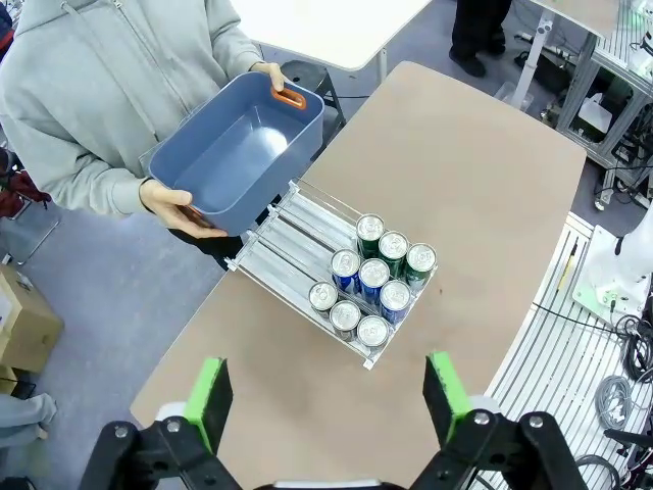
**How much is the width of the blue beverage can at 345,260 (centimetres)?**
4.5 centimetres.

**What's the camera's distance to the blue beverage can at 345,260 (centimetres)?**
62.5 centimetres.

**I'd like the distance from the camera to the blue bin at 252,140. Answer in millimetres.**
674 millimetres.

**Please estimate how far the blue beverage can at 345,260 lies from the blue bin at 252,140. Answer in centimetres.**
29.1 centimetres.

